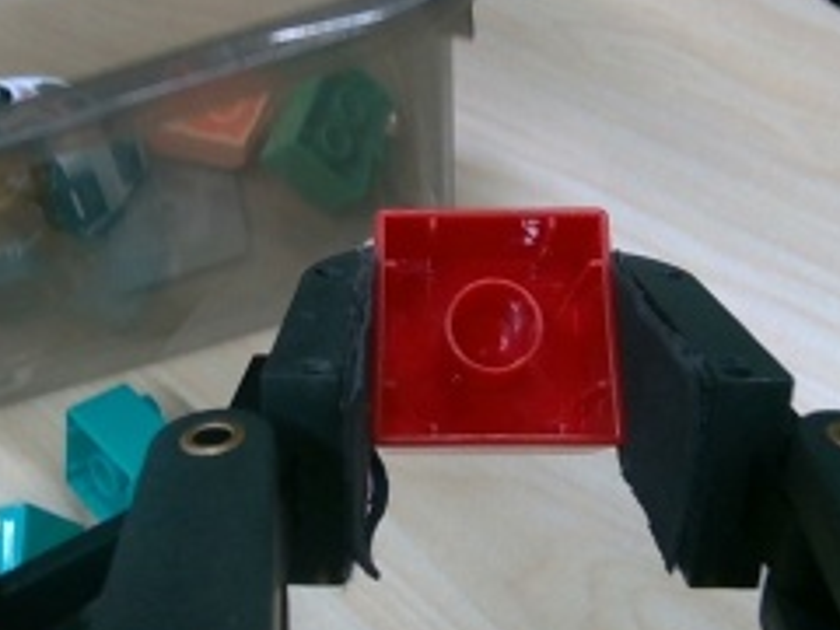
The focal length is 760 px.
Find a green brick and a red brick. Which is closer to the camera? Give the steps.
Green brick: pixel (334, 138), depth ≈ 17.8 cm
Red brick: pixel (495, 351), depth ≈ 10.5 cm
Comparison: 10.5 < 17.8
Closer to the camera: red brick
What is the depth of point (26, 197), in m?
0.162
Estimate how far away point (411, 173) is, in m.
0.200
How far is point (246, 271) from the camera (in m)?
0.217
